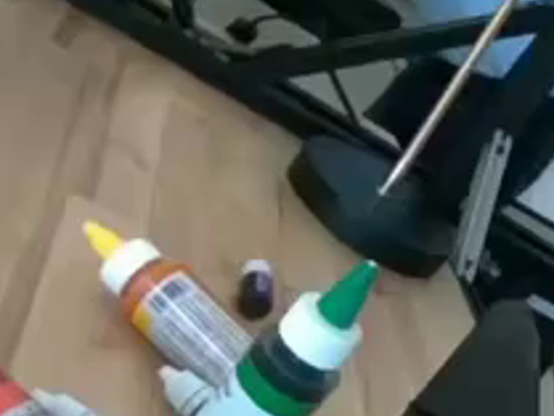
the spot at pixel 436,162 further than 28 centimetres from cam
yes
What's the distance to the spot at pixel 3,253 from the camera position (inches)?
13 inches
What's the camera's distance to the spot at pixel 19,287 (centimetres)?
31 centimetres
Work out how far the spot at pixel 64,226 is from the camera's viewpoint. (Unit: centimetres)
35 centimetres
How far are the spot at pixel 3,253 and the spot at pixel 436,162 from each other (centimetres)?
37 centimetres
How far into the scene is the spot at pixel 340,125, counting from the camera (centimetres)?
63 centimetres
